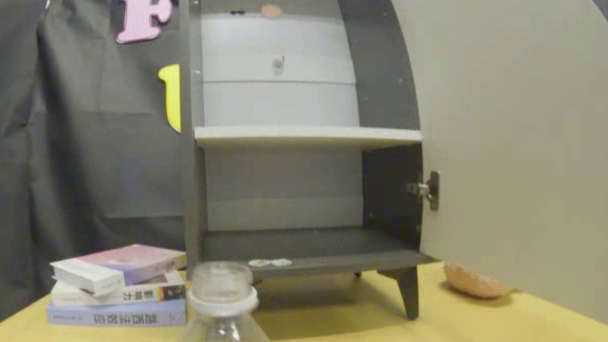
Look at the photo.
Question: Not the pixel distance, the real one: how far is the spot at 402,84 from the spot at 310,255? (Unit: cm)
Answer: 37.3

Question: Need the closer of the spot at 343,262 and the spot at 361,238 to the camera.
Answer: spot at 343,262

Question: Of the two, the spot at 351,113 and the spot at 402,84, which is closest to the camera?
Answer: spot at 402,84

Question: The spot at 5,92 or the spot at 310,255: which one is farther away from the camera?
Answer: spot at 5,92

Question: The spot at 288,220 is how far from the camera? (Unit: cm)
Answer: 70.3

Question: Can you estimate how far the spot at 288,220 is from the spot at 351,113? (Unit: cm)
Answer: 32.7

